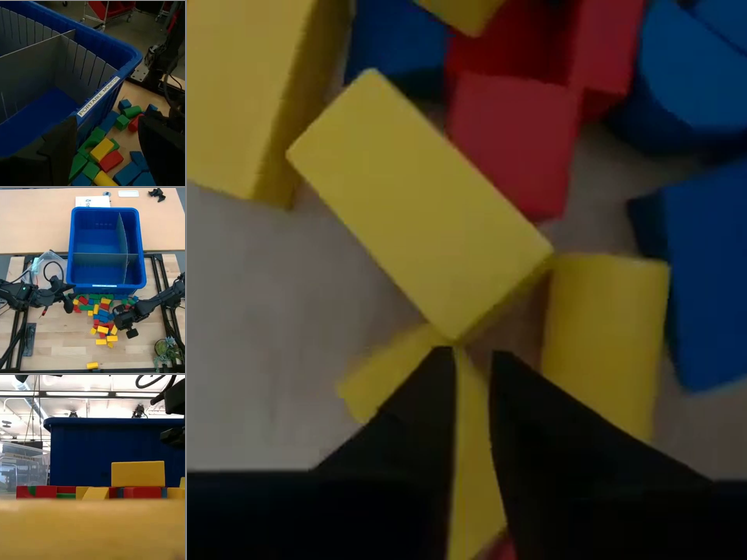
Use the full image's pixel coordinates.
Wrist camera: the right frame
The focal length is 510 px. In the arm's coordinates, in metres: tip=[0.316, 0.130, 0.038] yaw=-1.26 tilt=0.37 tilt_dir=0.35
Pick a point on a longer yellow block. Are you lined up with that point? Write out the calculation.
Longer yellow block: pixel (419, 218)
Spot straight below the gripper: (460, 345)
Error right in the image ≈ -0.011 m
Error up in the image ≈ 0.032 m
Image right, in the arm's axes = (cos(yaw), sin(yaw)) = (cos(-1.26), sin(-1.26)) = (0.306, -0.952)
Image up, in the arm's axes = (-sin(yaw), cos(yaw)) = (0.952, 0.306)
Move = error right * image right + error up * image up = -0.011 * (0.306, -0.952) + 0.032 * (0.952, 0.306) = (0.027, 0.020) m
New position = tip + move = (0.316, 0.130) + (0.027, 0.020) = (0.343, 0.150) m
Length of the move = sqrt(0.027^2 + 0.020^2) = 0.034 m
Lined up (within 0.02 m)? 0.034 >= 0.02, so no
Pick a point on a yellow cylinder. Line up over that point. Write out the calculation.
Yellow cylinder: pixel (604, 337)
Spot straight below the gripper: (460, 345)
Error right in the image ≈ 0.034 m
Error up in the image ≈ 0.005 m
Image right, in the arm's axes = (cos(yaw), sin(yaw)) = (cos(-1.26), sin(-1.26)) = (0.306, -0.952)
Image up, in the arm's axes = (-sin(yaw), cos(yaw)) = (0.952, 0.306)
Move = error right * image right + error up * image up = 0.034 * (0.306, -0.952) + 0.005 * (0.952, 0.306) = (0.015, -0.031) m
New position = tip + move = (0.316, 0.130) + (0.015, -0.031) = (0.331, 0.099) m
Length of the move = sqrt(0.015^2 + (-0.031)^2) = 0.034 m
Lined up already (within 0.02 m)? 0.034 >= 0.02, so no
